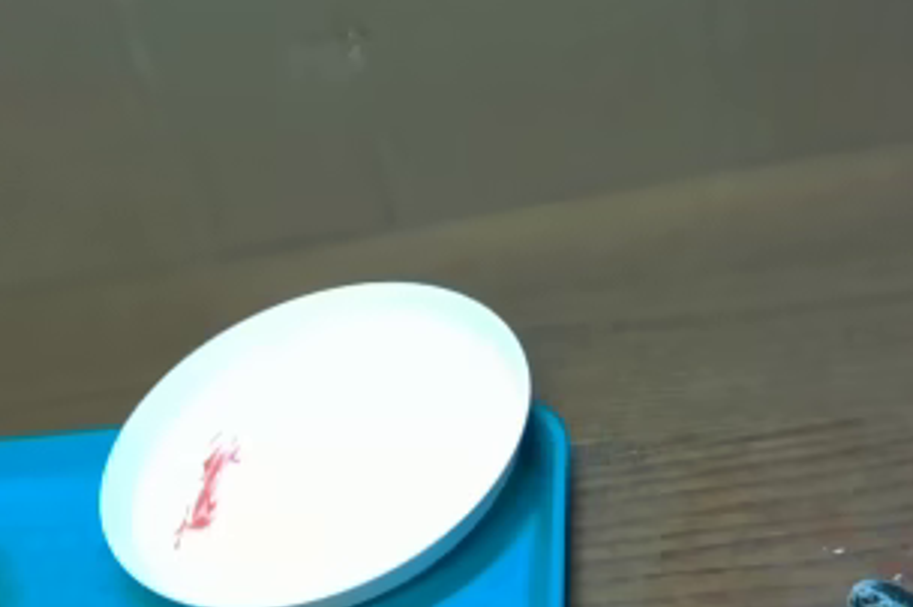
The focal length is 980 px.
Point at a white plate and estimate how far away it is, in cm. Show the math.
Position in the image: (310, 443)
Edges: (114, 555), (520, 352)
Span in the image = sqrt((520 - 114)**2 + (555 - 352)**2) = 454 px
Real span ~ 18.1 cm
Depth = focal length * real span / span in the image = 980 * 18.1 / 454 = 39.1 cm
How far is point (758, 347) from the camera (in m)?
0.423
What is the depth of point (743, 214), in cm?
53.4
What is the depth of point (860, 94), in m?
0.554
